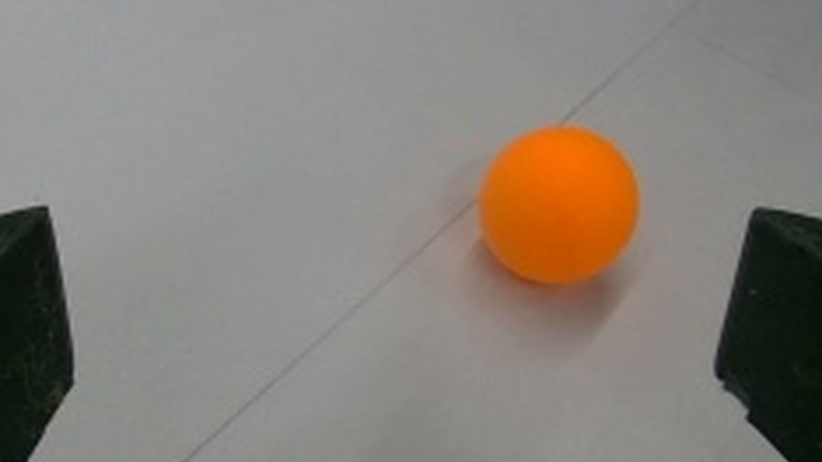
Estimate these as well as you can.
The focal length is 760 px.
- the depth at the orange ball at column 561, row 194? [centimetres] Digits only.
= 18.0
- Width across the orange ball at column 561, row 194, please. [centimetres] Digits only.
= 3.8
